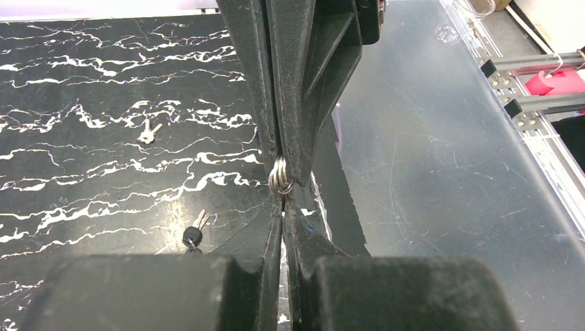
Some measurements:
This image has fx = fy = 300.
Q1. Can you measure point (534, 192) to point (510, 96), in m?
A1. Around 0.217 m.

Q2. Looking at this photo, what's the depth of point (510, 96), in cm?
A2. Around 62.3 cm.

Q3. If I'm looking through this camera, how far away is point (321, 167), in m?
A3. Around 0.498 m.

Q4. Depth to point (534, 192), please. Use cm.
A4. Around 53.4 cm.

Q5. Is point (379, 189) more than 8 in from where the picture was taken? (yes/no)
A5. Yes.

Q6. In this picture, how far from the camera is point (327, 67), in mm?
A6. Around 147 mm.

